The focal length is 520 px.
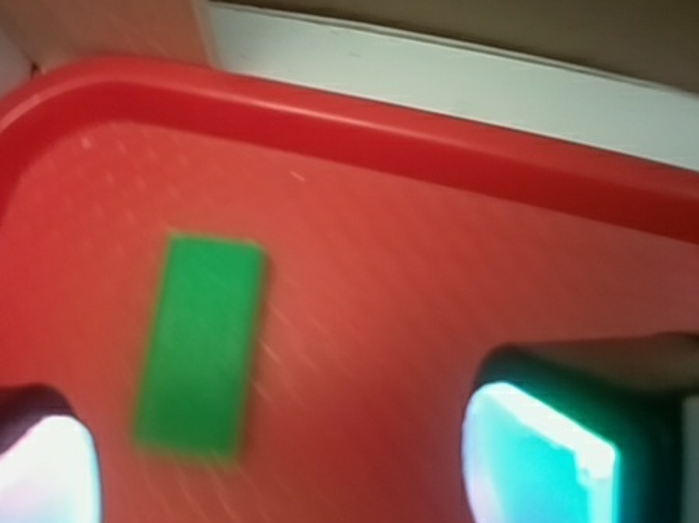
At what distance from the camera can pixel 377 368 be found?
0.156m

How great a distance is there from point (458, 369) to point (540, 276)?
4.0cm

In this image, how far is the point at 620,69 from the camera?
192 millimetres

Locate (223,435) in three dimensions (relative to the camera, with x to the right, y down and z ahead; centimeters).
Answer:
(-3.4, 4.7, 13.7)

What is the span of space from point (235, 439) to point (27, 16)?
0.146 meters

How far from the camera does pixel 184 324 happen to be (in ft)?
0.468

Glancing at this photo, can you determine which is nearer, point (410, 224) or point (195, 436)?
point (195, 436)

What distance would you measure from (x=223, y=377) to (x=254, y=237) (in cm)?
4.5

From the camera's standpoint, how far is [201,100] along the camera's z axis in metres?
0.155

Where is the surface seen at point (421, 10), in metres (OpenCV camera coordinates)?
(0.026, -0.089, 0.180)

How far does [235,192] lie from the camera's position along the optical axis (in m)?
0.164

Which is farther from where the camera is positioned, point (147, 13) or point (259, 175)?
point (259, 175)

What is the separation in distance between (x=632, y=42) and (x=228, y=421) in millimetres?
182

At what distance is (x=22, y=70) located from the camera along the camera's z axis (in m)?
0.167

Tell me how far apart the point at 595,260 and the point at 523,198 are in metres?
0.030

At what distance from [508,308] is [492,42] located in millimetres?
98

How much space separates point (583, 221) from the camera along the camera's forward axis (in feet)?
0.571

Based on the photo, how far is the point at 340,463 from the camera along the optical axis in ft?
0.489

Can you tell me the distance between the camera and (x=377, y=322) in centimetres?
15.9

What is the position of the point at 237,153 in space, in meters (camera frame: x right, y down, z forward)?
(-0.037, -0.036, 0.167)
